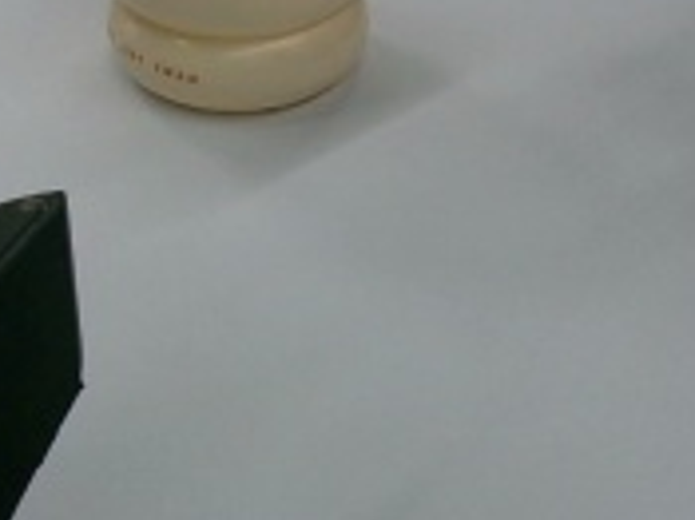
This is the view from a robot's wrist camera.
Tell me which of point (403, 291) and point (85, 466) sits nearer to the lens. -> Point (85, 466) is the nearer one.
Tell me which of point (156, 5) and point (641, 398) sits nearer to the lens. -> Point (641, 398) is the nearer one.
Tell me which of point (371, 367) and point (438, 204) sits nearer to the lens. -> Point (371, 367) is the nearer one.
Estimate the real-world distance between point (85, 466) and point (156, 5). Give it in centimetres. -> ~15.7 centimeters
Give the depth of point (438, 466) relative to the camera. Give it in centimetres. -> Point (438, 466) sits about 21.6 centimeters away.
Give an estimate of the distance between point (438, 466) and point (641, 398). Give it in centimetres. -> It comes to 6.1 centimeters.
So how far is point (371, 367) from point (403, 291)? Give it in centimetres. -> 3.0 centimeters
